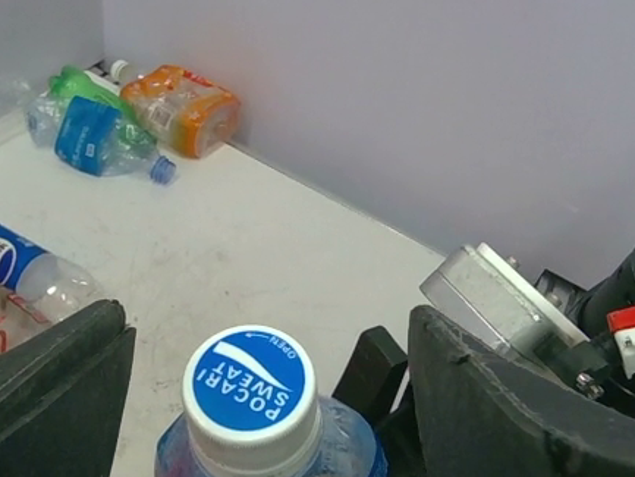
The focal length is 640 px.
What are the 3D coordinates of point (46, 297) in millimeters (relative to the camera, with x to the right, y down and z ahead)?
(-273, 59, 623)

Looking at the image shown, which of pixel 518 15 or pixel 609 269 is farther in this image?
pixel 609 269

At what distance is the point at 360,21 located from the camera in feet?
2.521

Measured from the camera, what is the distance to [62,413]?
10.4 cm

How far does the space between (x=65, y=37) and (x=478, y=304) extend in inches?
34.16

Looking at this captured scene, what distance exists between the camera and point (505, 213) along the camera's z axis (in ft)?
2.720

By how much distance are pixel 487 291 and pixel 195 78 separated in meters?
0.777

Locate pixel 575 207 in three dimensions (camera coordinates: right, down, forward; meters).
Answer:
(0.311, -0.037, 0.780)

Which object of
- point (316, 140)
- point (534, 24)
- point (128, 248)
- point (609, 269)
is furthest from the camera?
point (316, 140)

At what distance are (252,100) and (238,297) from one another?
12.87 inches

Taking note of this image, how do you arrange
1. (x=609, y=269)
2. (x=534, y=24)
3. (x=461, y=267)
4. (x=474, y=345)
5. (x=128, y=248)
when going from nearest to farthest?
(x=474, y=345), (x=461, y=267), (x=534, y=24), (x=128, y=248), (x=609, y=269)

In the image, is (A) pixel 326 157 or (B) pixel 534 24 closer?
(B) pixel 534 24

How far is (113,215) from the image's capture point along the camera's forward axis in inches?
30.21

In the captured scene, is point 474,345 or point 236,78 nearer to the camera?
point 474,345

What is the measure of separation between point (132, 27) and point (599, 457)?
985mm

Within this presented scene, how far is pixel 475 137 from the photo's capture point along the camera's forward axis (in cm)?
78.7

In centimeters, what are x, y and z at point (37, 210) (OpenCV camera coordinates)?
(-33.8, -3.4, 74.7)

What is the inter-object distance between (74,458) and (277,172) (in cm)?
78.5

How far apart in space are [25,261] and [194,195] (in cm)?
24.8

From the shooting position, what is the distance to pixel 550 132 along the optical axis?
2.432 ft

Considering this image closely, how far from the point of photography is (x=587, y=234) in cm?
79.4

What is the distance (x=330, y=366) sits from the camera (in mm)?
682

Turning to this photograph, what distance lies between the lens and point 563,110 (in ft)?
2.363
